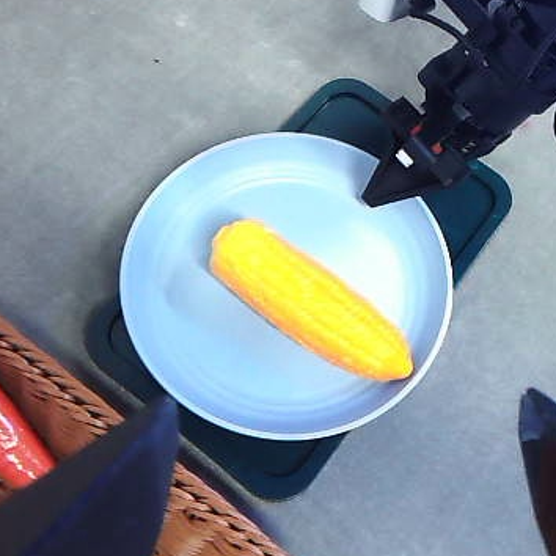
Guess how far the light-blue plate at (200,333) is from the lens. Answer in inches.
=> 17.4 inches
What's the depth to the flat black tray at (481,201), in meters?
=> 0.501 meters
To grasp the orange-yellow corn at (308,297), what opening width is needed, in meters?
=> 0.045 meters
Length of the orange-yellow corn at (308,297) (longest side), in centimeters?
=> 13.9 centimeters
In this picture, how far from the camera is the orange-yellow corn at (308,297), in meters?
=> 0.409 meters
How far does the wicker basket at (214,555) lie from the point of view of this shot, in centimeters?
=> 35.6 centimeters
